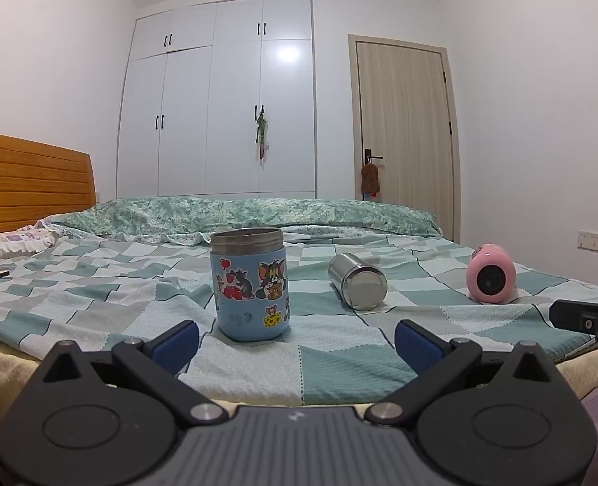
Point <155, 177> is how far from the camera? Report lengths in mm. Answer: Close to 2303 mm.
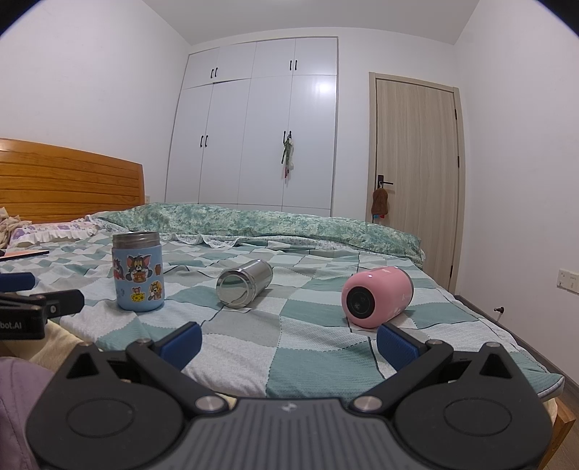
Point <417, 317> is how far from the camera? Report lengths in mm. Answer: Close to 370 mm.
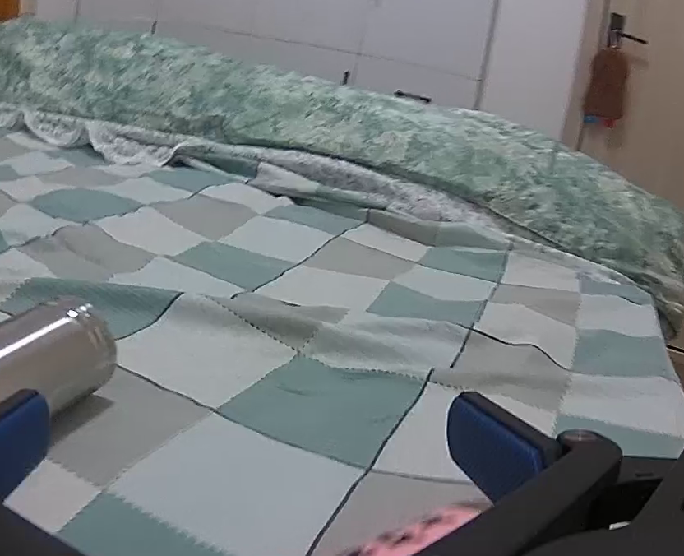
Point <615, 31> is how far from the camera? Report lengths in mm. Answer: Close to 1745 mm.
